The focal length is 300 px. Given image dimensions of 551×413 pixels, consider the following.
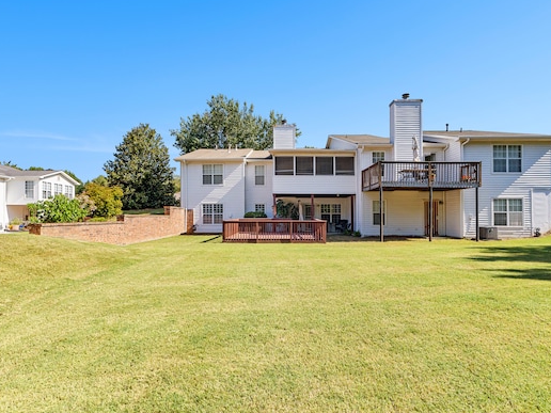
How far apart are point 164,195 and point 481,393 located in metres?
34.5

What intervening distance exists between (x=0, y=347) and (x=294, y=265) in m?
6.18

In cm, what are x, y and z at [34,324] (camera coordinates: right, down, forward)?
(-326, 160, 405)

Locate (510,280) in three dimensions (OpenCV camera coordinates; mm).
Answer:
(4781, 1500, 6152)

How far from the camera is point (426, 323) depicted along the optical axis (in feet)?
12.9

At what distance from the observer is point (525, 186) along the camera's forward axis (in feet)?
56.6

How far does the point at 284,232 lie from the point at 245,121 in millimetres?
28608

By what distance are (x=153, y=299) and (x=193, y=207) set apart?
17.2 m

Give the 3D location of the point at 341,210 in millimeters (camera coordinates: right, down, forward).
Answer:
(4823, 327, 22378)

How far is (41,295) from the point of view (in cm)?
542

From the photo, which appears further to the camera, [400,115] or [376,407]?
[400,115]

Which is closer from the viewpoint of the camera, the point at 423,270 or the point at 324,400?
the point at 324,400

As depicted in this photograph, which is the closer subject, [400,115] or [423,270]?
[423,270]

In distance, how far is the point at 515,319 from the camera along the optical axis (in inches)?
157

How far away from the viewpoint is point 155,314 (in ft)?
14.6

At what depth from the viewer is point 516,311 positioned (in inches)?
169

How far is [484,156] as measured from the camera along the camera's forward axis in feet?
57.0

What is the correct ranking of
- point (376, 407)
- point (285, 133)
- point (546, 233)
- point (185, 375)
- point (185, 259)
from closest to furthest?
point (376, 407)
point (185, 375)
point (185, 259)
point (546, 233)
point (285, 133)

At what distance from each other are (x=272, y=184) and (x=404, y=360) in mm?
17122

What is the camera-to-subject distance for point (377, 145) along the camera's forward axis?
18.0 metres

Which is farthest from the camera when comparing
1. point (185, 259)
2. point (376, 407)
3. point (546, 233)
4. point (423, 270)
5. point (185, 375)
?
point (546, 233)

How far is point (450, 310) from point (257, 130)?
39132mm

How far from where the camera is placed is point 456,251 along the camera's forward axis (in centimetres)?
1101
